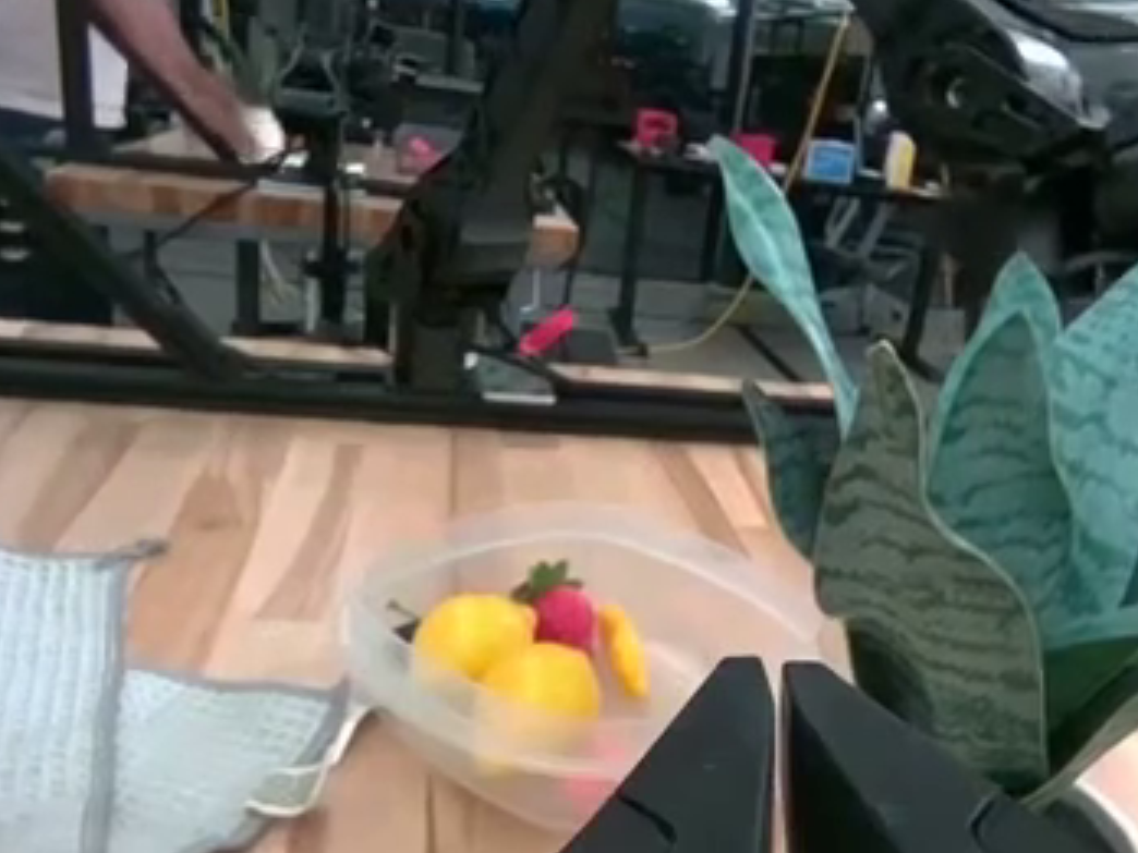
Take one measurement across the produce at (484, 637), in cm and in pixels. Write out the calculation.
True span ≈ 4.4 cm
Opposite edges: (413, 637), (531, 637)
Apparent span = 531 - 413 = 118 px
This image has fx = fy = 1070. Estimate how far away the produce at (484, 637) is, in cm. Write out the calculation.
Depth = focal length × true span / apparent span = 1070 × 4.4 / 118 = 39.9 cm
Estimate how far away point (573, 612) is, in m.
0.448
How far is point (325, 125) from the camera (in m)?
1.507
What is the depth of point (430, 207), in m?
0.678
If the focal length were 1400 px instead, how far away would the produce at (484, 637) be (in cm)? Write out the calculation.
Depth = focal length × true span / apparent span = 1400 × 4.4 / 118 = 52.2 cm
